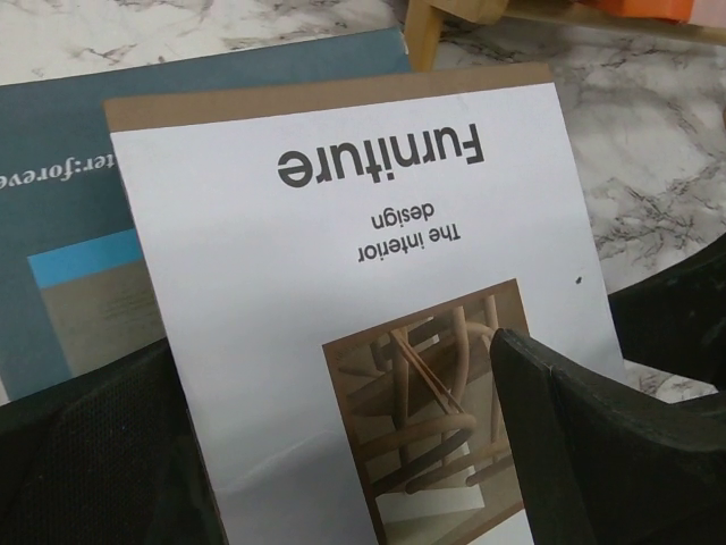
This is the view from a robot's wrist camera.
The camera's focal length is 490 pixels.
Input: Please tell me the depth of the spot at [157, 457] as seen from the camera. (in m) Tell me briefly.
Output: The z-distance from the camera to the spot at [157, 457] is 0.119 meters.
Input: Please tell me the depth of the spot at [606, 261] as seen from the camera. (in m) Tell me briefly.
Output: The z-distance from the camera to the spot at [606, 261] is 0.385 meters.
Input: Please tell me the depth of the spot at [517, 434] as seen from the camera. (in m) Tell me briefly.
Output: The z-distance from the camera to the spot at [517, 434] is 0.124 meters.
Input: Please tell me the depth of the spot at [66, 101] as seen from the camera. (in m) Tell me briefly.
Output: The z-distance from the camera to the spot at [66, 101] is 0.161 meters.
